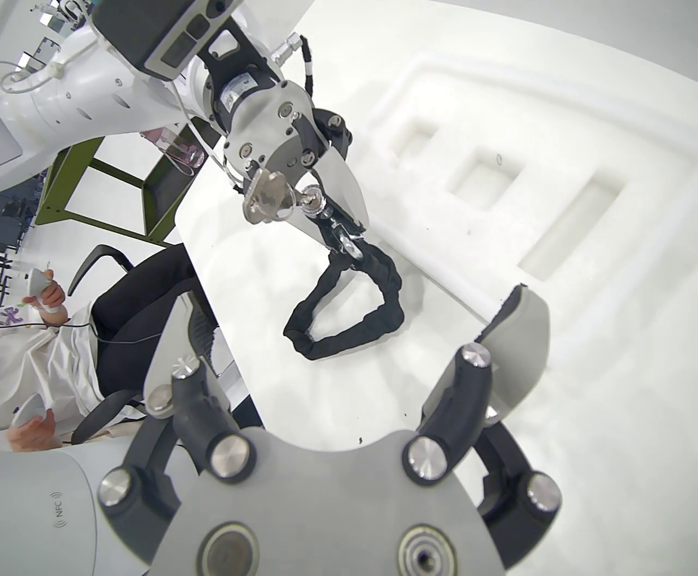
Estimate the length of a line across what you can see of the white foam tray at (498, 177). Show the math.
Actual size: about 21.1 cm
Edges: (440, 283), (588, 90)
Size in pixels = sqrt((588 - 440)^2 + (283 - 90)^2) = 243 px
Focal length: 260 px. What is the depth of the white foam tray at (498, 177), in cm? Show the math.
Depth = focal length * actual size / size in pixels = 260 * 21.1 / 243 = 22.6 cm
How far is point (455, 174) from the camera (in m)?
0.253
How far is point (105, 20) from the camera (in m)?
0.093
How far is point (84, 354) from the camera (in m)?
0.672
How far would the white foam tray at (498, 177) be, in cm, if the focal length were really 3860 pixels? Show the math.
Depth = focal length * actual size / size in pixels = 3860 * 21.1 / 243 = 335.2 cm
